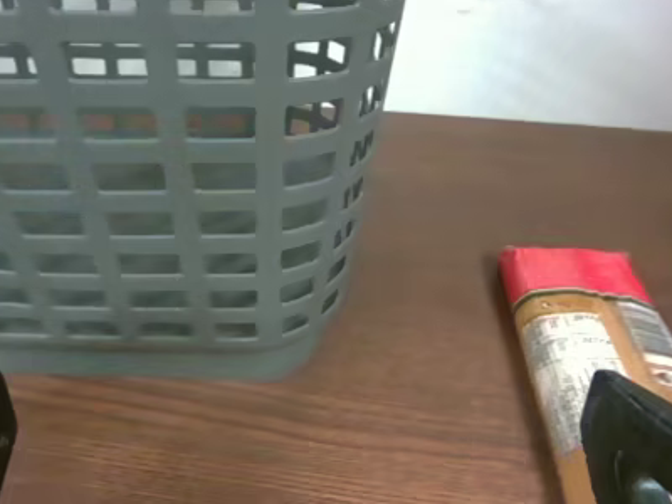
By how much, and which way, is the basket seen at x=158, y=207 off to the side of the gripper in millimetres?
=> left by 57
Is the basket beyond where the jaws end up after a 200 mm advance along their pointing direction?
=> nope
